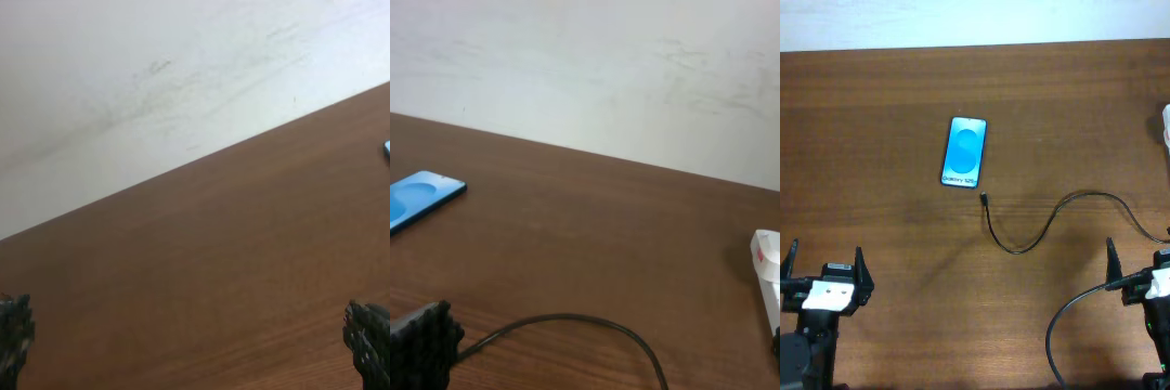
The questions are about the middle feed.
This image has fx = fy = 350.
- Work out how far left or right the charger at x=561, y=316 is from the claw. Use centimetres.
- Looks like 5.5 cm to the left.
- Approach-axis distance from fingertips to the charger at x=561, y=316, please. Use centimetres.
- Approximately 16.3 cm.
